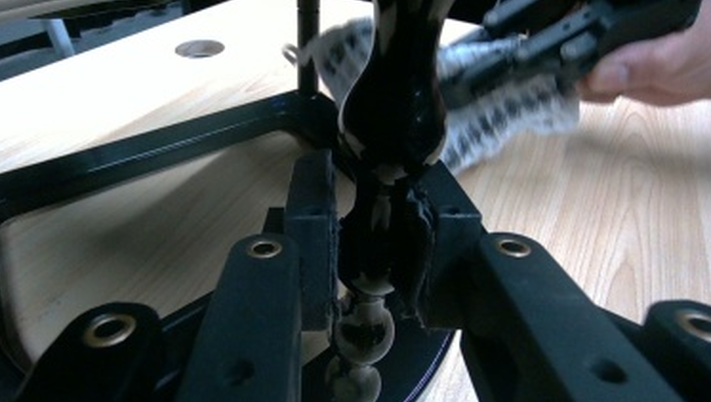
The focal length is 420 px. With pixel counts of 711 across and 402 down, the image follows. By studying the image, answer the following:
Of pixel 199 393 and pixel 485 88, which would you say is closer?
pixel 199 393

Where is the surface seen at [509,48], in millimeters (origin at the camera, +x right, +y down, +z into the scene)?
(80, -80, 219)

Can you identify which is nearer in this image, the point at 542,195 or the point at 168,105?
the point at 542,195

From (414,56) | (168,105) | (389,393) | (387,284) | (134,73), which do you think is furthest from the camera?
(134,73)

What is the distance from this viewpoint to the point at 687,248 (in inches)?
9.66

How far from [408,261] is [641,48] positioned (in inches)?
7.56

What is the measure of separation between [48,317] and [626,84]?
11.79 inches

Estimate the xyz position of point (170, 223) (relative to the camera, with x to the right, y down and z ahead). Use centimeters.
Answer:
(-10.7, 1.3, 23.3)

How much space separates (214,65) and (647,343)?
0.400 m

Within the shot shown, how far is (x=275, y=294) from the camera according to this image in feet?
0.212

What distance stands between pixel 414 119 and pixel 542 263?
0.034 metres

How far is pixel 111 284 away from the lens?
0.199m

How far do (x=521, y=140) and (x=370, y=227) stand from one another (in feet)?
0.883

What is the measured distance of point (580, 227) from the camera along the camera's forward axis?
253 mm

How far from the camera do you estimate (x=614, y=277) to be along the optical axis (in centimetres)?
22.6

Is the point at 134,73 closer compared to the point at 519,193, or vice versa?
the point at 519,193

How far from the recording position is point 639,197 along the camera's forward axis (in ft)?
0.913

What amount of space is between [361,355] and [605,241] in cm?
20.6

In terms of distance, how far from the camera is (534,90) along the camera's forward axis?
0.756 feet

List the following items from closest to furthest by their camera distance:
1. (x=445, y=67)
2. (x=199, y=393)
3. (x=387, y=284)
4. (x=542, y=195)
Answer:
(x=199, y=393) → (x=387, y=284) → (x=445, y=67) → (x=542, y=195)

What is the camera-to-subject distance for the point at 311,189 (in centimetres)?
9.1

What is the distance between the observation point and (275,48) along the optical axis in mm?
428

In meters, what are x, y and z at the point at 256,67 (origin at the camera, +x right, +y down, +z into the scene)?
(-0.095, -0.127, 0.390)
